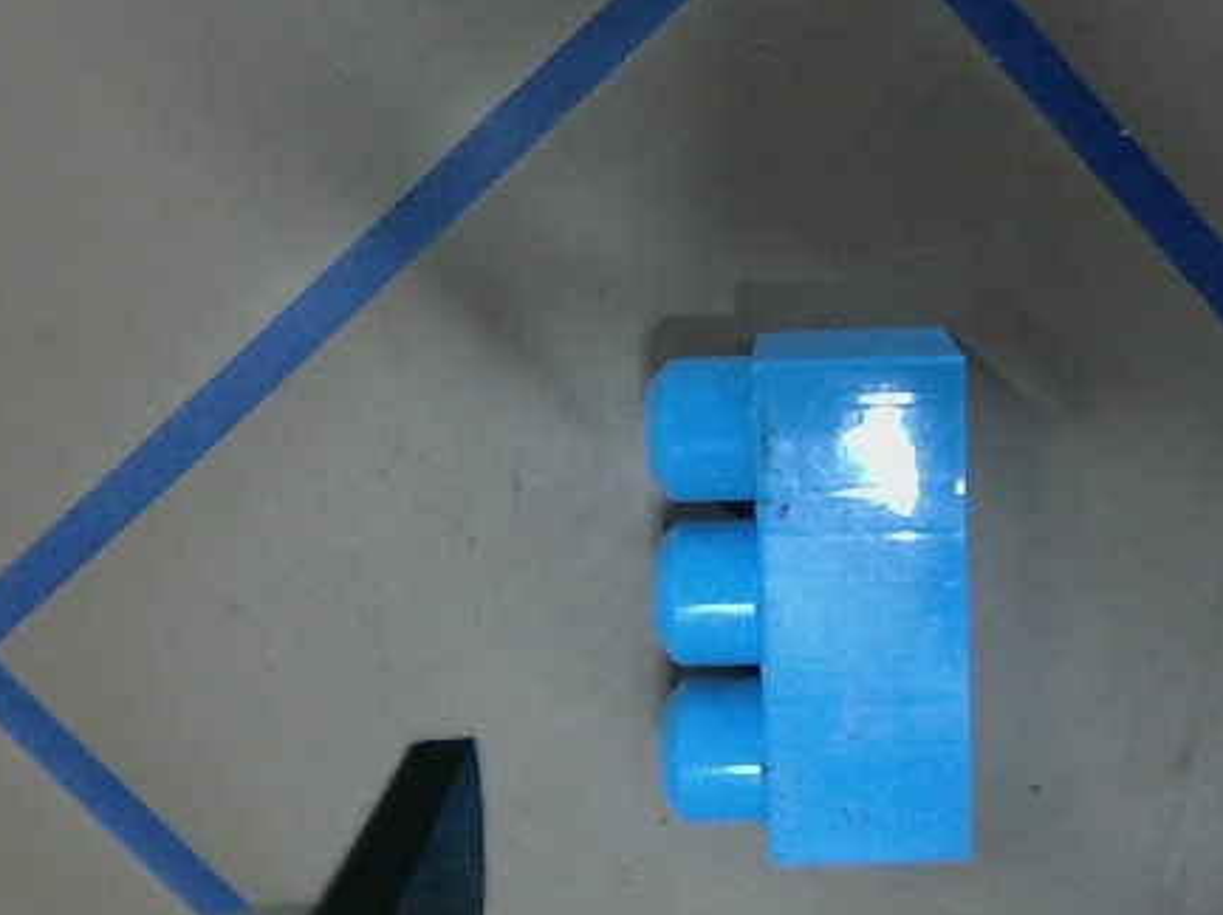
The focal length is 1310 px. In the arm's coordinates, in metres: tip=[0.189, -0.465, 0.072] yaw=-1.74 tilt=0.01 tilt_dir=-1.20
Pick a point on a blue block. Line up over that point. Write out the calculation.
Blue block: pixel (831, 591)
Where the gripper would land: (857, 586)
Gap right in the image: about -0.005 m
Gap up in the image: about -0.001 m
Image right, in the arm's axes = (cos(yaw), sin(yaw)) = (cos(-1.74), sin(-1.74)) = (-0.168, -0.986)
Image up, in the arm's axes = (-sin(yaw), cos(yaw)) = (0.986, -0.168)
Move = gap right * image right + gap up * image up = -0.005 * (-0.168, -0.986) + (-0.001) * (0.986, -0.168) = (0.000, 0.005) m
Target = tip + move = (0.189, -0.465) + (0.000, 0.005) = (0.189, -0.460) m
Distance to move = sqrt(0.000^2 + 0.005^2) = 0.005 m
Lined up to begin with (within 0.02 m)? 0.005 < 0.02, so yes
